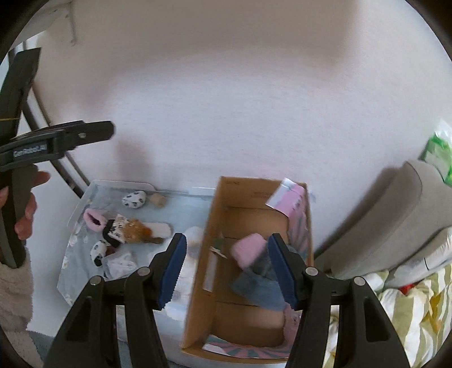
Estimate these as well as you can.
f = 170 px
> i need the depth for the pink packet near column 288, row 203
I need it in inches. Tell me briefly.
The depth is 13.8 inches.
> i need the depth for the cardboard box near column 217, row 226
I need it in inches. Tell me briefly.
The depth is 12.8 inches.
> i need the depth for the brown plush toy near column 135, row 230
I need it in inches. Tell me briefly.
The depth is 13.4 inches.
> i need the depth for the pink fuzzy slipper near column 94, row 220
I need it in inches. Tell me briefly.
The depth is 14.2 inches.
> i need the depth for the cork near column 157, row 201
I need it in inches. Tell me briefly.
The depth is 16.1 inches.
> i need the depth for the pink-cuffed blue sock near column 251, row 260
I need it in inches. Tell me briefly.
The depth is 11.4 inches.
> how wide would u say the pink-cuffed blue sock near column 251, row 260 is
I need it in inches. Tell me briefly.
1.8 inches or so.
